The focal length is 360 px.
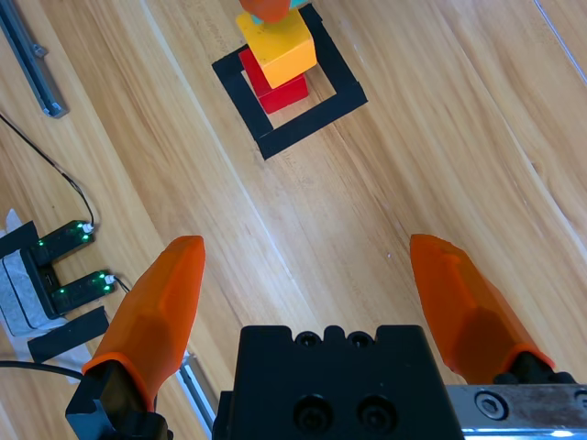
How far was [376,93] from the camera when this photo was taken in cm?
30.5

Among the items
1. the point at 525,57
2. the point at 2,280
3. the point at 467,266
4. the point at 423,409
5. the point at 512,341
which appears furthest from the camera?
the point at 2,280

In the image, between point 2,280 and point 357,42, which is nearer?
point 357,42

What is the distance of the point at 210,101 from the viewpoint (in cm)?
32.4

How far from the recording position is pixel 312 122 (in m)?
0.312

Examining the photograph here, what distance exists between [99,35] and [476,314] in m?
0.395

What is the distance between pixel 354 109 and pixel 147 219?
0.211 m

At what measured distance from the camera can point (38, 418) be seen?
0.345 meters

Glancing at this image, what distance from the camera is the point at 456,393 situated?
7.5cm

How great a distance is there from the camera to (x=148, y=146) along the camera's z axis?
1.088 feet

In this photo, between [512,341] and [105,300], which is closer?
[512,341]

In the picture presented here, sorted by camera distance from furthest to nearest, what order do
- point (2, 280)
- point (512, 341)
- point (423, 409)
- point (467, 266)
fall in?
1. point (2, 280)
2. point (467, 266)
3. point (512, 341)
4. point (423, 409)

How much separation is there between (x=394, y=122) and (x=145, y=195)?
0.232 meters

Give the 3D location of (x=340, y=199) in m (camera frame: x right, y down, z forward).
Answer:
(0.041, -0.024, 0.309)

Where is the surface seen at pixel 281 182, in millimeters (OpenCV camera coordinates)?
(-11, -39, 316)

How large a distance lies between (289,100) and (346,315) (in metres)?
0.190

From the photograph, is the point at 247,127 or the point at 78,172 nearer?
the point at 247,127

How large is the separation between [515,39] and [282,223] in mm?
244

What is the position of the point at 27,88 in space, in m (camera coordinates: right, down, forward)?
(-0.261, -0.136, 0.348)

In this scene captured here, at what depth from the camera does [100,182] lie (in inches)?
13.29

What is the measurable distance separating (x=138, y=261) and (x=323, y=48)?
0.254m

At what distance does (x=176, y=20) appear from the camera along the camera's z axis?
0.329 m

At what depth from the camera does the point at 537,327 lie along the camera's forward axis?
0.945ft
